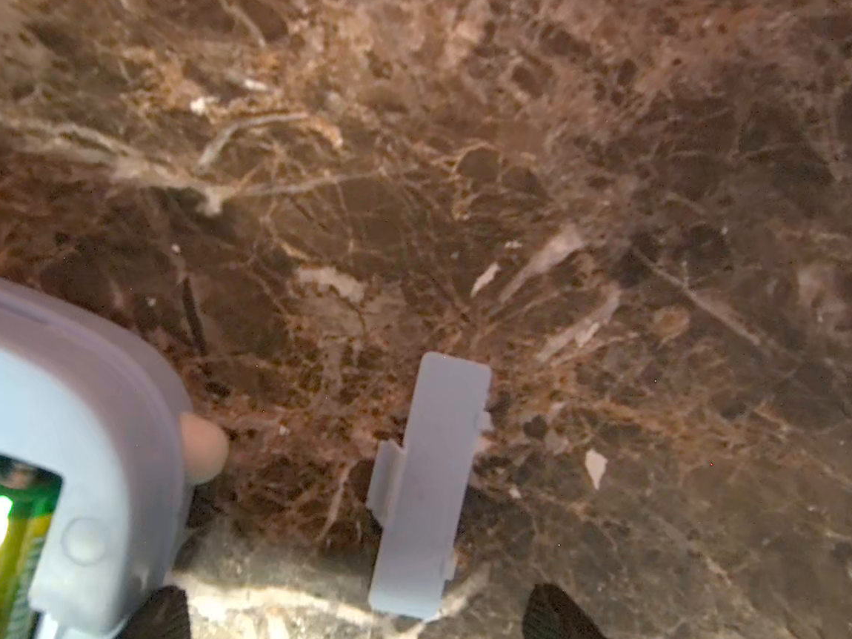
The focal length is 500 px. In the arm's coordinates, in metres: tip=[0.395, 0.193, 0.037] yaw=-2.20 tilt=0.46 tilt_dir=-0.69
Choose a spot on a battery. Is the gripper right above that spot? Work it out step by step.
Battery: at (10, 491)
Spot straight below the gripper: (352, 554)
Gap right in the picture ≈ -0.056 m
Gap up in the picture ≈ 0.026 m
Picture right, in the arm's axes = (cos(yaw), sin(yaw)) = (cos(-2.20), sin(-2.20)) = (-0.589, -0.808)
Picture up, in the arm's axes = (-sin(yaw), cos(yaw)) = (0.808, -0.589)
Move = gap right · picture right + gap up · picture up = -0.056 · (-0.589, -0.808) + 0.026 · (0.808, -0.589) = (0.054, 0.030) m
New position = tip + move = (0.395, 0.193) + (0.054, 0.030) = (0.449, 0.223) m
Distance to move = √(0.054² + 0.030²) = 0.062 m
Lined up (within 0.02 m)? 0.062 ≥ 0.02, so no
